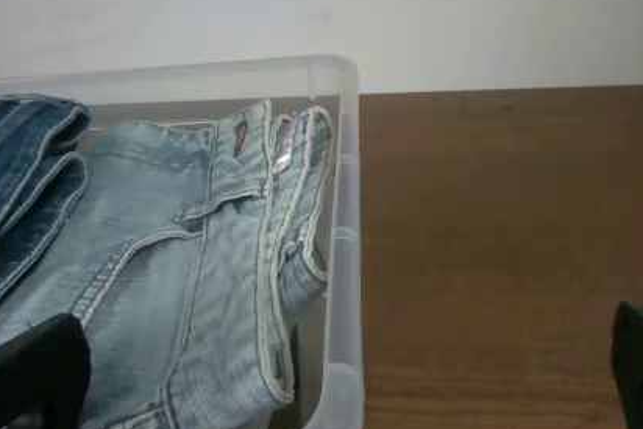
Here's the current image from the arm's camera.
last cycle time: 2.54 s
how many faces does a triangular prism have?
A triangular prism has five faces.
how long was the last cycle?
2.54 s
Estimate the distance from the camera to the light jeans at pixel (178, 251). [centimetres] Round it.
25 centimeters.
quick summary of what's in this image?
Folded denim clothes, one light blue and one darker, sit in a clear plastic bin on a brown wooden surface, with black gripper fingers at the edges.
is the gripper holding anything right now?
No, the fingers are wide apart and don't appear to be gripping anything.
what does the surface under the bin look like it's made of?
It looks like brown wood.
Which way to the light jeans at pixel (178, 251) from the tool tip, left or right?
Left.
